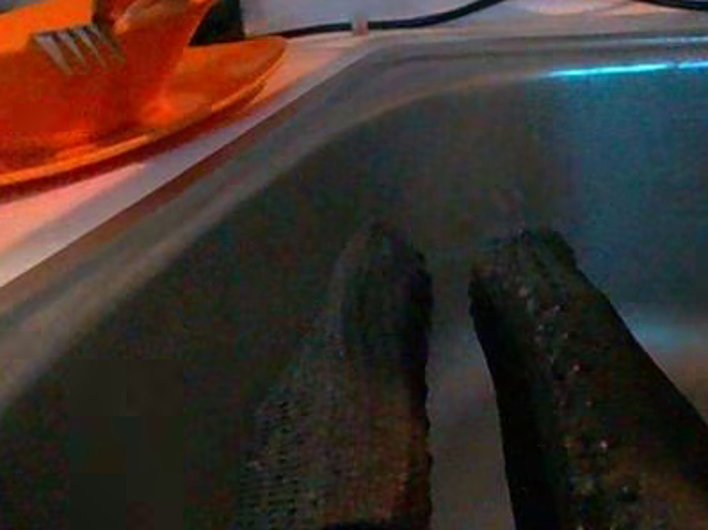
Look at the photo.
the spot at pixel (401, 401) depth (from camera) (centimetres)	6.7
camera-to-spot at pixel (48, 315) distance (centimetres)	21.8
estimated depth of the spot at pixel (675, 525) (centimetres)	5.6
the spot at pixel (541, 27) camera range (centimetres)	39.7
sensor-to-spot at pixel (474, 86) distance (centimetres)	35.2
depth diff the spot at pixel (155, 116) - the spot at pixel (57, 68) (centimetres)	5.1
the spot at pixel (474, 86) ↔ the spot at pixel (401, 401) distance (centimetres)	30.9
